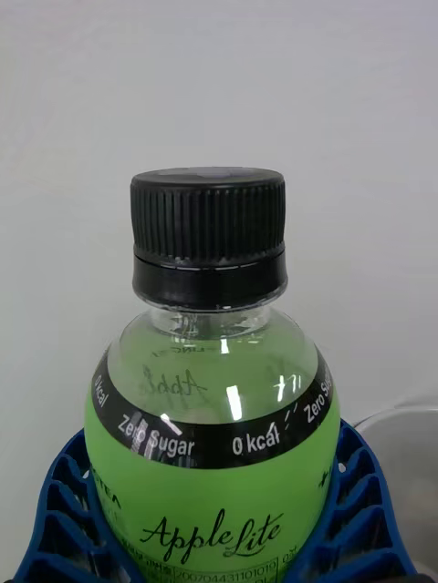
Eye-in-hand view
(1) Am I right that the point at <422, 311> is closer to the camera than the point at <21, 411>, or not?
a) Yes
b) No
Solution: b
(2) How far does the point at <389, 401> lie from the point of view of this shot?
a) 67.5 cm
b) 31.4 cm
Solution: b
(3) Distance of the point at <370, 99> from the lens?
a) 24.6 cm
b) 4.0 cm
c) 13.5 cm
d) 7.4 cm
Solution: a
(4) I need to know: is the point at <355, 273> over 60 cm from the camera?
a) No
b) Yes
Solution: a
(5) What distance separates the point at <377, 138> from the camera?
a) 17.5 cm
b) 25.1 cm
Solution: b
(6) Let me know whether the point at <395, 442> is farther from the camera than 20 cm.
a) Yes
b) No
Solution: a
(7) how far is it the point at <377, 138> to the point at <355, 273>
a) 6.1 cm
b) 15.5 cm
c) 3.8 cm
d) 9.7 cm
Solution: d
